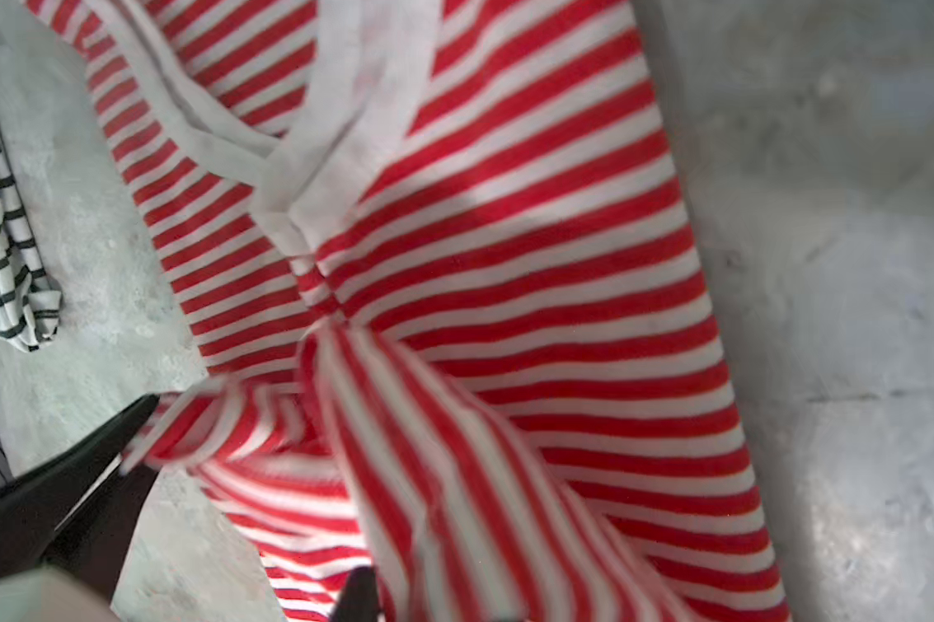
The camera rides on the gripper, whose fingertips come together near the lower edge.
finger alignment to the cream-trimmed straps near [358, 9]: Left 0.5 inches, up 3.3 inches
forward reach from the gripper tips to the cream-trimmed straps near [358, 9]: 3.1 inches
